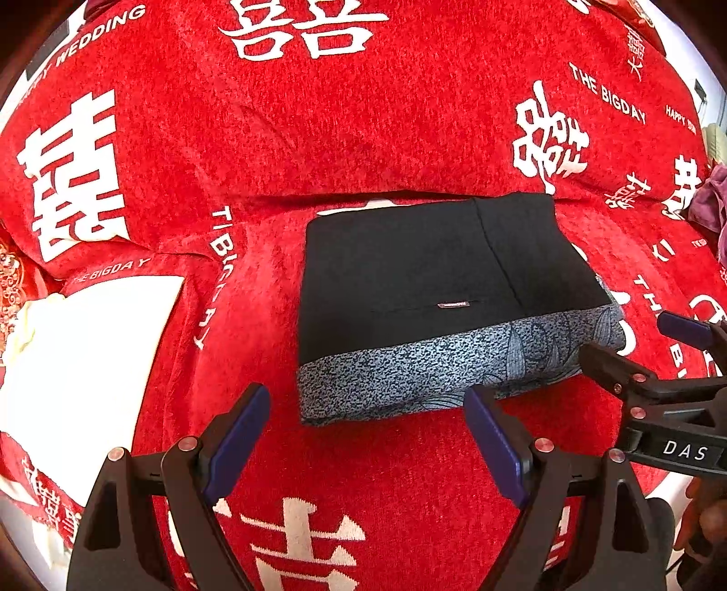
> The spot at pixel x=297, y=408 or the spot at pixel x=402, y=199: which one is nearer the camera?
Pretty sure it's the spot at pixel x=297, y=408.
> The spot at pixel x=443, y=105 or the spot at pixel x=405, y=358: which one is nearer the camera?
Pretty sure it's the spot at pixel x=405, y=358.
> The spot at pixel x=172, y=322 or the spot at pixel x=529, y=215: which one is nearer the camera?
Pretty sure it's the spot at pixel x=529, y=215.
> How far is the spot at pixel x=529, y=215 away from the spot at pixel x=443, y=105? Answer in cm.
Roughly 20.6 cm.
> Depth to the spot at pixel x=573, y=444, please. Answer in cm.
It's 16.8 cm away.
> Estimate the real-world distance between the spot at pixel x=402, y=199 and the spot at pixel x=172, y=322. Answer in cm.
It's about 36.4 cm.
